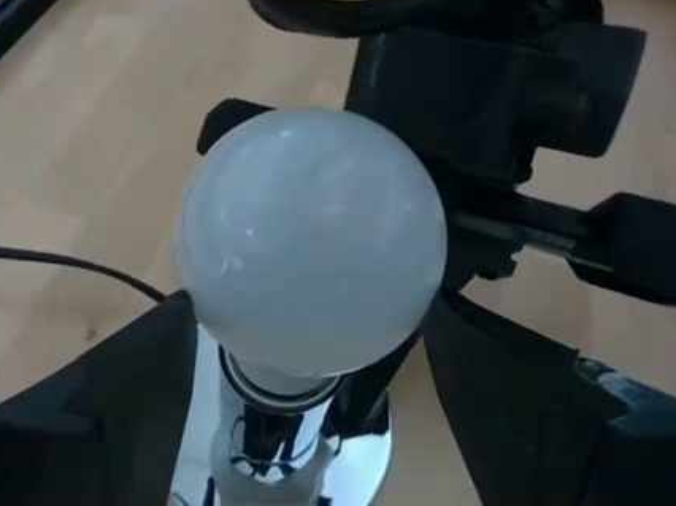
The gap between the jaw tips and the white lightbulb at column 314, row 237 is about 0.9 in.
